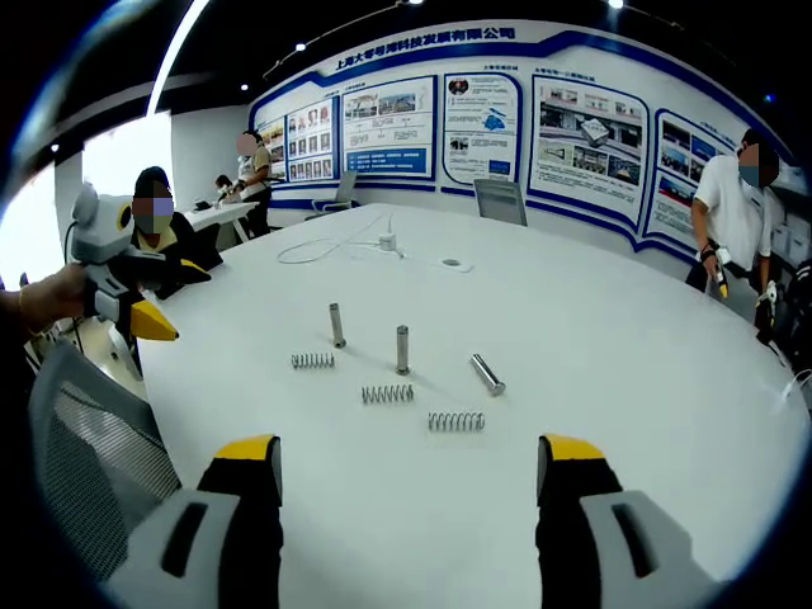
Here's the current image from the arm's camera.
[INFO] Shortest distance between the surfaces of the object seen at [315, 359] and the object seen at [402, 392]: 6.0 centimeters
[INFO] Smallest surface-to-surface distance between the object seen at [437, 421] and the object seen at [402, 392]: 3.0 centimeters
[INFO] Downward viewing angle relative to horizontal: 30 degrees
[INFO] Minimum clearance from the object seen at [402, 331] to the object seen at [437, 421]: 6.5 centimeters
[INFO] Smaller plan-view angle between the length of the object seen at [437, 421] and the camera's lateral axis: 4 degrees
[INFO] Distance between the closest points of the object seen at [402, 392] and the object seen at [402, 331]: 1.8 centimeters
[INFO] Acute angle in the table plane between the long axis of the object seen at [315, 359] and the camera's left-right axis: 9 degrees
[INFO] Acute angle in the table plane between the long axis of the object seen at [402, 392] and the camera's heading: 80 degrees
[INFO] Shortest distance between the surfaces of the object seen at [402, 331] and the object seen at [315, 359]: 7.7 centimeters
